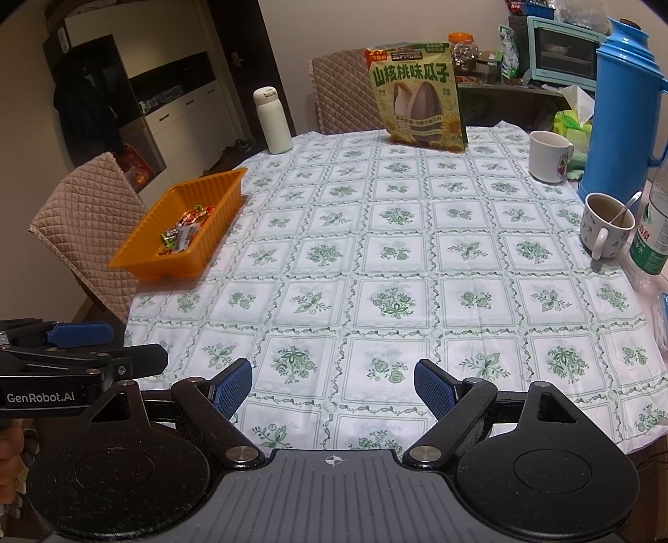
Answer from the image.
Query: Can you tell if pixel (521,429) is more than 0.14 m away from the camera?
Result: Nope.
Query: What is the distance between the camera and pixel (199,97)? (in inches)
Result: About 92.1 in.
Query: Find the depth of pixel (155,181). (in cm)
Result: Looks like 202.1 cm.
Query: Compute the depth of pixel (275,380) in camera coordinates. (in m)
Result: Somewhere near 0.324 m.
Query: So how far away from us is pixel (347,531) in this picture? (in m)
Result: 0.038 m from the camera.
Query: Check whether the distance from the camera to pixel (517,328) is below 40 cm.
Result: Yep.
